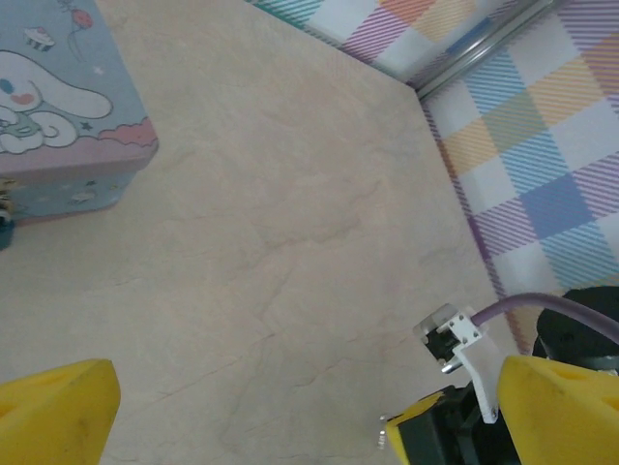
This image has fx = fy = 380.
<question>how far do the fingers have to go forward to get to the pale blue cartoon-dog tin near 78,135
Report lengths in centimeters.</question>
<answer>13.3 centimetres.</answer>
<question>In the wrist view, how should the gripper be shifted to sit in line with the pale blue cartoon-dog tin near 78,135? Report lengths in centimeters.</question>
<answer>11.9 centimetres left / 3.2 centimetres up.</answer>
